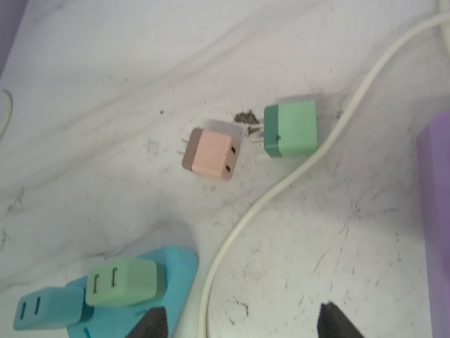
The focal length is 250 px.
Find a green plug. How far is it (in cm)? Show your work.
Location: (290, 119)
Edges: (288, 103), (292, 156)
Apparent span = sqrt((292 - 288)^2 + (156 - 103)^2) = 53 px
Physical span: about 4.4 cm
Distance = focal length * physical span / apparent span = 250 * 4.4 / 53 = 20.8 cm
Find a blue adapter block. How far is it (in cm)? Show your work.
Location: (47, 310)
Edges: (48, 287), (49, 329)
Apparent span = sqrt((49 - 48)^2 + (329 - 287)^2) = 42 px
Physical span: about 3.4 cm
Distance = focal length * physical span / apparent span = 250 * 3.4 / 42 = 20.2 cm
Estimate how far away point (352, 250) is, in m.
0.205
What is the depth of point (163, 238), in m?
0.272
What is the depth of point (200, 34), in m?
0.318
